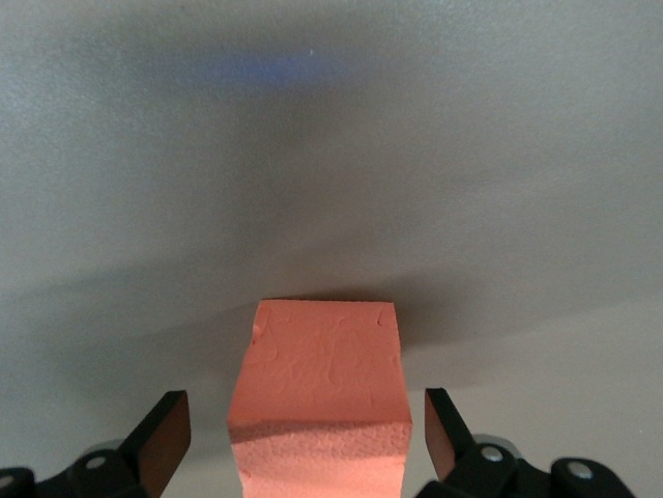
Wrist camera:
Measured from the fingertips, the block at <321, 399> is 3.7 centimeters away.
